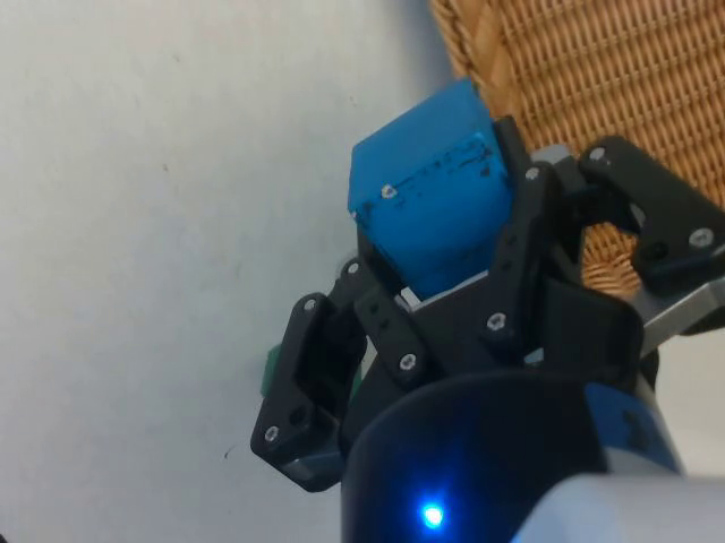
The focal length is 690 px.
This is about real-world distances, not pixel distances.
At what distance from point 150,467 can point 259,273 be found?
214 mm

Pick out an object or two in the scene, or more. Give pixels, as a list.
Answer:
- blue cube (437, 205)

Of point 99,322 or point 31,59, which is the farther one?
point 99,322

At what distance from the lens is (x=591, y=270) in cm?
46.1

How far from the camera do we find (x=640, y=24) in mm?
381

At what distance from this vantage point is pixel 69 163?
436 millimetres

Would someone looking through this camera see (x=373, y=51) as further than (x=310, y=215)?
No

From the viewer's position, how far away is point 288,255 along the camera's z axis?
469 mm

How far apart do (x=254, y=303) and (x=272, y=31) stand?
0.187 metres

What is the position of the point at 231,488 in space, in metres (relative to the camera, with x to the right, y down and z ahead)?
(-0.113, 0.173, 0.586)

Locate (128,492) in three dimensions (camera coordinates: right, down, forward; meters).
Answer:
(-0.200, 0.178, 0.589)

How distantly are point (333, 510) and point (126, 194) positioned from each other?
0.323 metres

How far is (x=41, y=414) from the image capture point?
54.4 centimetres

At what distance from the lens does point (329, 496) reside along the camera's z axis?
23.16 inches

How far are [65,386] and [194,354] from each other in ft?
0.348

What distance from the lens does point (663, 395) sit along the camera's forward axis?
1.737 ft

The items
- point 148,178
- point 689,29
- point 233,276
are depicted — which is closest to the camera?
point 689,29

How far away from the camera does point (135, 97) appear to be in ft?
1.360
